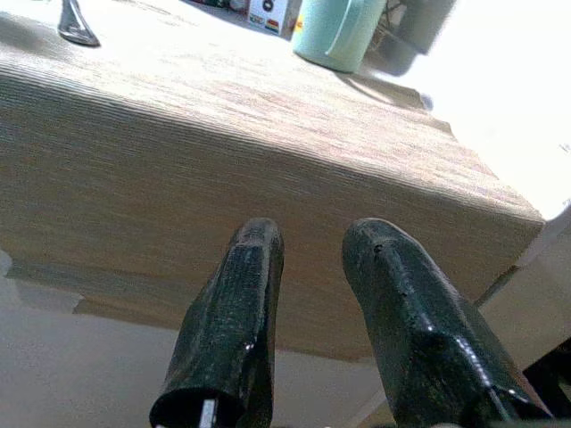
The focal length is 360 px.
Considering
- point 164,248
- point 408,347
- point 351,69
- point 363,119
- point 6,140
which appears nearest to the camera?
point 408,347

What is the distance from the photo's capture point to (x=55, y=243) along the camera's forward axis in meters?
0.230

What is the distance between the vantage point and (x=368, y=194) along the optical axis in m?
0.205

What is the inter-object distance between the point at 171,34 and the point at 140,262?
19.1 centimetres

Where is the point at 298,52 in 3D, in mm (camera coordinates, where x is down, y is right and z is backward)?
(-170, 14, -383)

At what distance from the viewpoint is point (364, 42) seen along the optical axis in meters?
0.364

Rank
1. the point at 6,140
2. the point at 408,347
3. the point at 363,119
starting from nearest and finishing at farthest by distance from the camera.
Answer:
the point at 408,347
the point at 6,140
the point at 363,119

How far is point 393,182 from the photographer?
0.668ft

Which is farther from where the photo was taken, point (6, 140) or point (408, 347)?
point (6, 140)

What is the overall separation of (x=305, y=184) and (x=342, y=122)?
2.94 inches

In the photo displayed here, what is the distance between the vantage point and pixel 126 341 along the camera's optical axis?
31.8 cm

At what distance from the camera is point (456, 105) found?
1.160 ft

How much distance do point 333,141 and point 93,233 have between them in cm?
15.9

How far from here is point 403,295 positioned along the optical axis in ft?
0.217

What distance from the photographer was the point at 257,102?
229 millimetres

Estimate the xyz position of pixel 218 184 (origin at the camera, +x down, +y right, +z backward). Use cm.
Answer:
(-1.4, -3.7, -19.9)

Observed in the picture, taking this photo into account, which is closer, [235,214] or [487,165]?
[235,214]

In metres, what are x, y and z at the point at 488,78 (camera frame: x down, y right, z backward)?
(-0.124, 0.193, -0.337)

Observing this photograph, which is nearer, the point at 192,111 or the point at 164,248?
the point at 192,111

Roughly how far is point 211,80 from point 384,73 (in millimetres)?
292

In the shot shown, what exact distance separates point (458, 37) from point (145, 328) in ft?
1.456

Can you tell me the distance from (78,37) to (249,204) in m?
0.149

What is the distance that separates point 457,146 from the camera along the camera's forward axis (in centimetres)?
29.2
